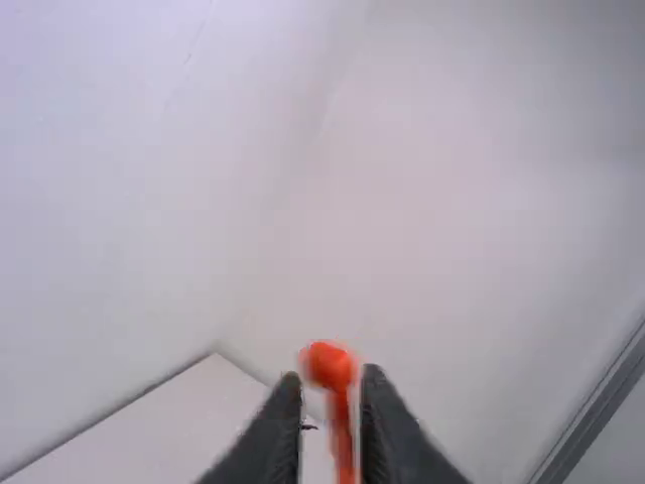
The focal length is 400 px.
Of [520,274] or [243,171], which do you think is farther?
[520,274]

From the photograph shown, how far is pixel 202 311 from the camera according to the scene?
853 millimetres

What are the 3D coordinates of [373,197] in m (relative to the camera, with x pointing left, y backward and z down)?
(-0.095, -0.893, -0.110)

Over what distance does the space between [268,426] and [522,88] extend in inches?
35.52

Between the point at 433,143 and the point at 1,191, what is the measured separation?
73.9 cm

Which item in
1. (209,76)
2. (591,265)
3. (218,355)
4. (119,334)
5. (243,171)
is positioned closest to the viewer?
(209,76)

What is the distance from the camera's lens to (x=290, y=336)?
974mm

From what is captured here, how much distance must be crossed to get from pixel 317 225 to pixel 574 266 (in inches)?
21.70

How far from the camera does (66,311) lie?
1.628 feet

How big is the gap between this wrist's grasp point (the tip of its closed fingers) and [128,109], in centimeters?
45.5

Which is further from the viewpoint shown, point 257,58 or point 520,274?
point 520,274

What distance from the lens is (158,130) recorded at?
495 mm

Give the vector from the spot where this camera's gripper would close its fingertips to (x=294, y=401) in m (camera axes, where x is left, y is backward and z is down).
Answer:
(0.007, 0.020, -0.005)

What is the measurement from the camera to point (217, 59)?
1.731 feet

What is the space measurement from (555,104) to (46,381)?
98.8 cm

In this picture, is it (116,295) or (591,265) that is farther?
(591,265)

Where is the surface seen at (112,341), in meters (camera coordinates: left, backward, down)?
(0.345, -0.616, 0.151)

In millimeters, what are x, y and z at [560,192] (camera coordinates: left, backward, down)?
(-463, -787, -108)

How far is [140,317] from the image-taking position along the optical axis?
0.655 m

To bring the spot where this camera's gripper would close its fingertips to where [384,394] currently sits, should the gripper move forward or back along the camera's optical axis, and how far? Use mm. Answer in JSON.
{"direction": "back", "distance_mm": 19}

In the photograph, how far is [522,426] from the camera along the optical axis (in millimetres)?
836

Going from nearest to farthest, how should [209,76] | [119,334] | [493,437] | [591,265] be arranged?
[209,76] → [119,334] → [591,265] → [493,437]

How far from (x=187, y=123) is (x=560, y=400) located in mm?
878

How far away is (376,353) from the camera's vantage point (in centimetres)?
91.6

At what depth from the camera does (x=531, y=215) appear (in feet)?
2.640

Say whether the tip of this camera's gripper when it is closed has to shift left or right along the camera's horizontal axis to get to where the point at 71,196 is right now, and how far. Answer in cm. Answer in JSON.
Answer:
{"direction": "left", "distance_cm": 28.3}

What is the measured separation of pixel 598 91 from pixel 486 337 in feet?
1.766
